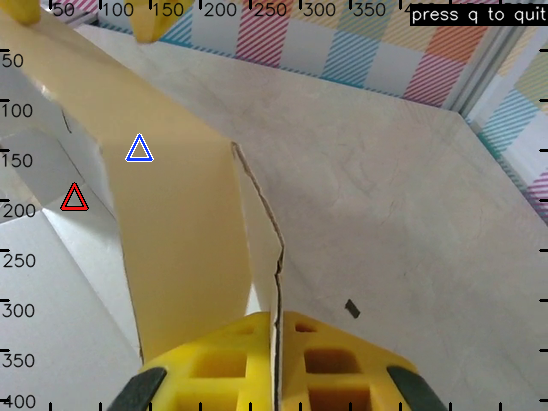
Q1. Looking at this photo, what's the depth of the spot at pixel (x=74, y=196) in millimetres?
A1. 282 mm.

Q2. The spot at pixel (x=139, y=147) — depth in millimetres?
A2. Estimated at 80 mm.

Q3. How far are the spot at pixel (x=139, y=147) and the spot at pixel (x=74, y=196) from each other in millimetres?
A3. Just about 242 mm.

